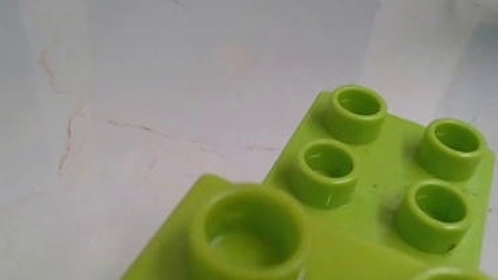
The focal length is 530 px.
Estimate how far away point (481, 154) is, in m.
0.08
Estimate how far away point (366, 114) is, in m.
0.09
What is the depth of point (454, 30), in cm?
36.1
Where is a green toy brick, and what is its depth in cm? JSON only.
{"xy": [403, 184], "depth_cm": 8.0}
